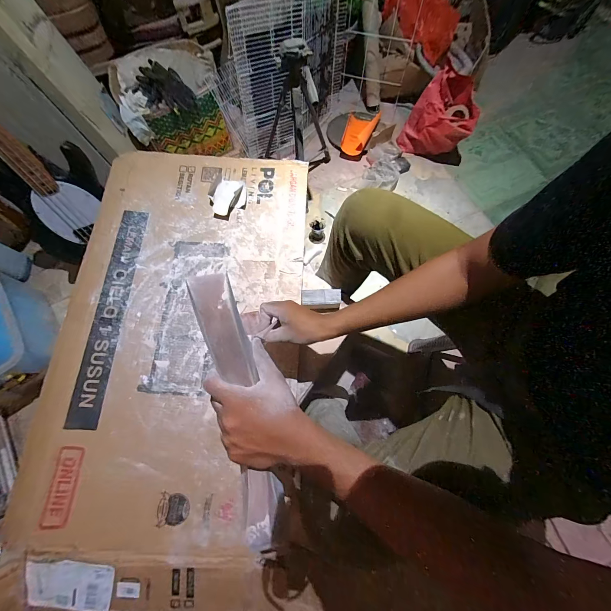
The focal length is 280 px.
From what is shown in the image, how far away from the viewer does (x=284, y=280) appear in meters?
0.665

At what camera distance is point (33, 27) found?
79.4 centimetres

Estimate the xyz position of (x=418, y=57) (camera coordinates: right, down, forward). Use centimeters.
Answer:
(50.0, -109.6, 122.8)

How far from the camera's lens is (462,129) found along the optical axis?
112.0 centimetres

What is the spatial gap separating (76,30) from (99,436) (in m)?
1.404

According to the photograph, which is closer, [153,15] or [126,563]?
[126,563]

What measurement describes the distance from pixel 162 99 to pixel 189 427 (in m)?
1.132

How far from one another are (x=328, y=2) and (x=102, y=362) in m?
1.426

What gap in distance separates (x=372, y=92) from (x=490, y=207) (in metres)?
0.782

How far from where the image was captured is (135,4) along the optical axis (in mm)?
1036

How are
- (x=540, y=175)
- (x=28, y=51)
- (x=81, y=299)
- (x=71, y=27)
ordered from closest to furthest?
(x=81, y=299) < (x=28, y=51) < (x=71, y=27) < (x=540, y=175)

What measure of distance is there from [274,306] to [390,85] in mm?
1393

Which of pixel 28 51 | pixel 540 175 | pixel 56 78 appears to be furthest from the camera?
pixel 540 175

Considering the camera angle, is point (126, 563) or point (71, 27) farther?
point (71, 27)

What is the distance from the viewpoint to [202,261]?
0.678 meters

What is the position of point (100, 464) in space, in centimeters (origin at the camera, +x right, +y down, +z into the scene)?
(-39.5, 30.8, 53.6)

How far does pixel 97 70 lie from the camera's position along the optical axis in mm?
1094

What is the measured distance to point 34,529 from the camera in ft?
1.617

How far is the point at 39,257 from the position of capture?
111.5cm

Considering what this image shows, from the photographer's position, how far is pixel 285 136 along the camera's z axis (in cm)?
121.5

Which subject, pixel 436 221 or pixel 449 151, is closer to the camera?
pixel 436 221

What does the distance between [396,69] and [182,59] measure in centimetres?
90.4

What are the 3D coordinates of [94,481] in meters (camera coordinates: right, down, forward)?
(-0.402, 0.335, 0.528)
